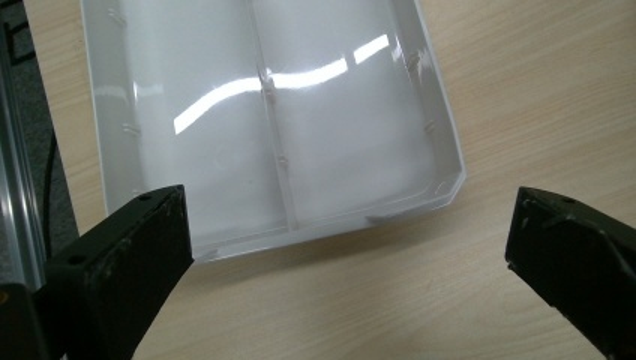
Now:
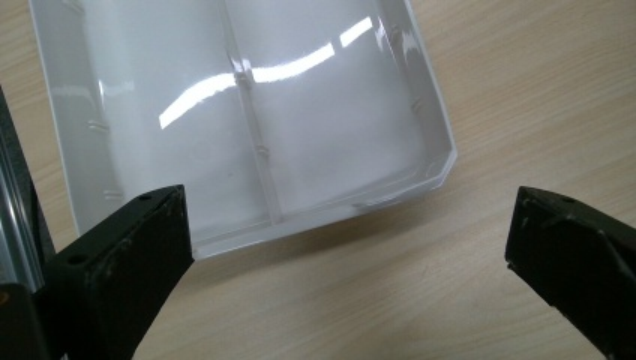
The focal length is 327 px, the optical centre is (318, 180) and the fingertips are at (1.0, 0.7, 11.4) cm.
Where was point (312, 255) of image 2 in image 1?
[324, 263]
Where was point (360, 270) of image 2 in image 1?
[368, 280]
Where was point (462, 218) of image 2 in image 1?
[468, 236]
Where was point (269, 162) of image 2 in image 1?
[288, 172]
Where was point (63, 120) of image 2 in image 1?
[102, 119]
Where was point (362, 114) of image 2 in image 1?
[376, 130]
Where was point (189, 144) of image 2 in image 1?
[211, 148]
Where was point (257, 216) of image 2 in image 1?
[275, 222]
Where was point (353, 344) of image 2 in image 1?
[357, 351]
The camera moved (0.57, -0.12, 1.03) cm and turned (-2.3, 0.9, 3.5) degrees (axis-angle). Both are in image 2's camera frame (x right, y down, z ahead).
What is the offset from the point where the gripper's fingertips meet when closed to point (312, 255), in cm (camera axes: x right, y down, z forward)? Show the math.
Match in image 1: (324, 263)
Lens distortion: small, but the point shifts too little to triangulate reliably
Depth: about 16.7 cm
Right of the camera = (x - centre x) * depth / focal length = (312 - 318) * 16.7 / 327 = -0.3 cm
Down from the camera = (y - centre y) * depth / focal length = (255 - 180) * 16.7 / 327 = 3.8 cm
Offset = (right, down, depth) - fingertips = (-0.3, 3.8, 16.7) - (1.0, 0.7, 11.4) = (-1.3, 3.1, 5.3) cm
Would the fingertips close on that exact spot? no
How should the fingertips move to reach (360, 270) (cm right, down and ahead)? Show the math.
Match in image 1: (368, 280)
Lens distortion: small
With the camera's turn undone = (368, 280) rotated by (2.3, -0.9, -3.5) degrees = (368, 263)
Disparity in x = 368 - 360 = 8 px, too small to triangulate
Depth: about 16.5 cm
Right of the camera = (x - centre x) * depth / focal length = (360 - 318) * 16.5 / 327 = 2.1 cm
Down from the camera = (y - centre y) * depth / focal length = (270 - 180) * 16.5 / 327 = 4.5 cm
Offset = (right, down, depth) - fingertips = (2.1, 4.5, 16.5) - (1.0, 0.7, 11.4) = (1.1, 3.8, 5.1) cm
Would the fingertips close on that exact spot? no
